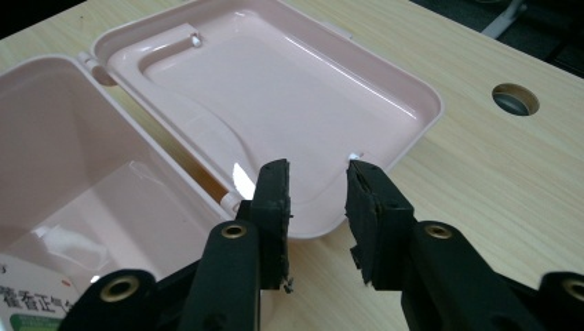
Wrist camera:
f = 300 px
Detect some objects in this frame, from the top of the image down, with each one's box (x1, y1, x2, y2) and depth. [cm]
- pink plastic box: [0, 0, 444, 291]; 23.5 cm
- white medicine box: [0, 254, 79, 331]; 18.3 cm

